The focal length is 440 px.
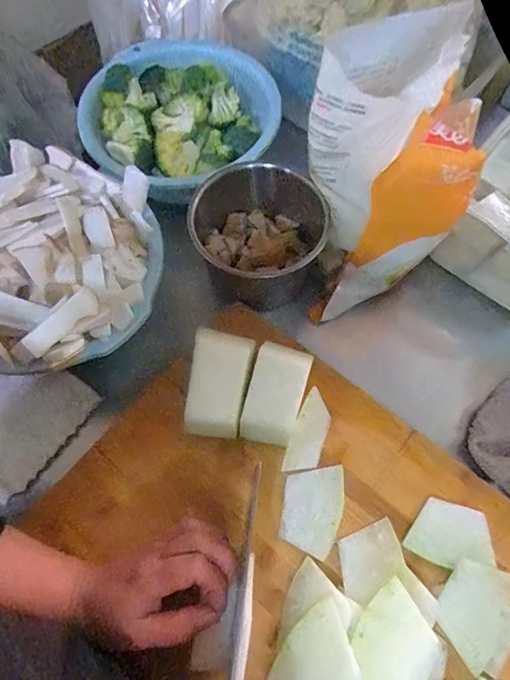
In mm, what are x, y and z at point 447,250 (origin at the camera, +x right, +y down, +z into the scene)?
(198, -92, 452)

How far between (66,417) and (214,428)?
0.160 m

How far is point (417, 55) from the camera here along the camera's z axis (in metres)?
0.341

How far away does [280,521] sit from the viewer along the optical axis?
14.67 inches

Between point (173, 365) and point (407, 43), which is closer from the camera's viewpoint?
point (407, 43)

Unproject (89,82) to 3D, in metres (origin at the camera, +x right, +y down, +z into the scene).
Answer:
(-0.190, -0.296, 0.510)

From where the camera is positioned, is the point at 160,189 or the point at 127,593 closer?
the point at 127,593

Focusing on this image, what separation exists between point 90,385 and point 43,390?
0.152ft

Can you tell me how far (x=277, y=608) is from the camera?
34.6 cm

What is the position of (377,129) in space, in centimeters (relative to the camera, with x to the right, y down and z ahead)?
(9.6, -16.4, 34.6)

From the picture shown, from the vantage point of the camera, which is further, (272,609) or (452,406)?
(452,406)

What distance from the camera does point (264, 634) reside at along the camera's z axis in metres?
0.339

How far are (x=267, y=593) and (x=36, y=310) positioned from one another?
11.72 inches

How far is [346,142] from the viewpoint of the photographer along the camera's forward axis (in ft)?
1.176

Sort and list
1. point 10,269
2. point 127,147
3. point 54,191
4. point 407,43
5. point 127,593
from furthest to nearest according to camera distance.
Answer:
point 127,147 > point 54,191 > point 10,269 > point 407,43 > point 127,593

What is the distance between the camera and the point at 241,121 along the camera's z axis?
52.6 centimetres

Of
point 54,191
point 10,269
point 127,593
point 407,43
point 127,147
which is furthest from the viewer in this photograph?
point 127,147

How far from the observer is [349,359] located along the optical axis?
18.59 inches

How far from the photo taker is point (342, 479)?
387mm

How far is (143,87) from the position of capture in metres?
0.509

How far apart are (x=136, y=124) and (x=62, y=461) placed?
0.362m

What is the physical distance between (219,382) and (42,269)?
0.564ft

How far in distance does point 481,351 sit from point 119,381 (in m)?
0.370
